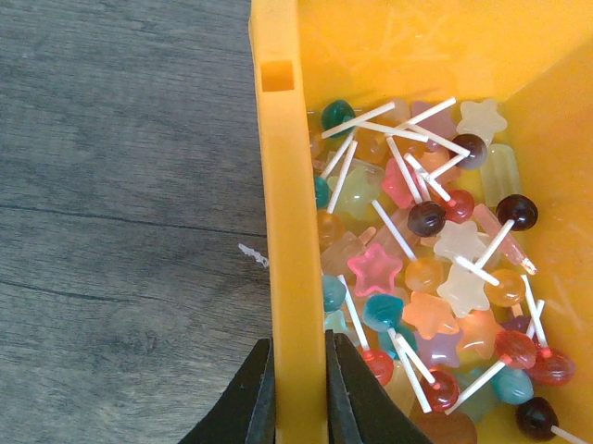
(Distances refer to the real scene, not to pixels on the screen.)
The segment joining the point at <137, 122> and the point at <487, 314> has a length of 16.5 centimetres.
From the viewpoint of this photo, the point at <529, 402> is 13.9 centimetres away.
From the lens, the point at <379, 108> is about 14.9 centimetres away.
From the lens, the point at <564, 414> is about 13.7 centimetres away.
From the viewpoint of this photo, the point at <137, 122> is 15.4 centimetres away.
